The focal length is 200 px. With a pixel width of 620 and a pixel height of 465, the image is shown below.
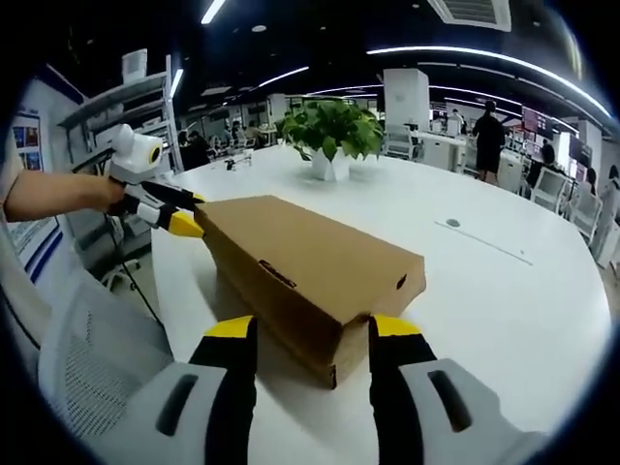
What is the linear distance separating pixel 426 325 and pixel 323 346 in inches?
7.57

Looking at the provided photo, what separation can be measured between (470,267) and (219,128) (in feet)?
23.035

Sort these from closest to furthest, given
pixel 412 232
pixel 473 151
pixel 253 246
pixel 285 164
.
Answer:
pixel 253 246, pixel 412 232, pixel 285 164, pixel 473 151

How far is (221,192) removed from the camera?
0.747 meters

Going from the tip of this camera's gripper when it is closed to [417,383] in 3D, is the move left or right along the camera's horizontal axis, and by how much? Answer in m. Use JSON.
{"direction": "right", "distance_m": 0.024}

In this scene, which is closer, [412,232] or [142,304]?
[412,232]

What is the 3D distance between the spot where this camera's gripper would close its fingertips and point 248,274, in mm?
74

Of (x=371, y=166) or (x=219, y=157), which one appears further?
(x=219, y=157)

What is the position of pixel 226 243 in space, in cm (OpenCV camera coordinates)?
(-8.2, 1.4, 18.6)

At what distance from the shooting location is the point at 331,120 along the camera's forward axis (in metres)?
0.580

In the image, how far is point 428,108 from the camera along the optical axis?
4205 millimetres

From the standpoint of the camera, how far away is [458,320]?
20.7 cm

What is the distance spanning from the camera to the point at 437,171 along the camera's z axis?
0.811 metres

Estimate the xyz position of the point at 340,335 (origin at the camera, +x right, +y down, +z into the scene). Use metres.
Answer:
(0.016, 0.057, 0.097)

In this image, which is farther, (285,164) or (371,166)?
(285,164)

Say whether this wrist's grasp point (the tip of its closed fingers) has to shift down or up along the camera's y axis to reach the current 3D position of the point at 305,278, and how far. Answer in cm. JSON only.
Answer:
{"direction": "up", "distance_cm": 2.3}

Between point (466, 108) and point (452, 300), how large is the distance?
6847 millimetres

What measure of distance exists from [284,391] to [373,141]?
2.266 ft

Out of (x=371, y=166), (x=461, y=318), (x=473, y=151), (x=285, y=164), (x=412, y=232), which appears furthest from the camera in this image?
(x=473, y=151)

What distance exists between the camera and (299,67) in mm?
4378

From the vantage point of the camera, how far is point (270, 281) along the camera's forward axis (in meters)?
0.135

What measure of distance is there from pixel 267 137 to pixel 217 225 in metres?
5.901

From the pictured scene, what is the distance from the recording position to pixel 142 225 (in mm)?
1862

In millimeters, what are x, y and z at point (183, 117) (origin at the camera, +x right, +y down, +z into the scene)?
(-4128, -3614, 4957)

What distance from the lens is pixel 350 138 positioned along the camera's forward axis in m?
0.608

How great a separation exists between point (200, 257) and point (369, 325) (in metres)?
0.396

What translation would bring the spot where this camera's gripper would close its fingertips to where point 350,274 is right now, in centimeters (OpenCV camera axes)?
(1.5, -2.5, 0.5)
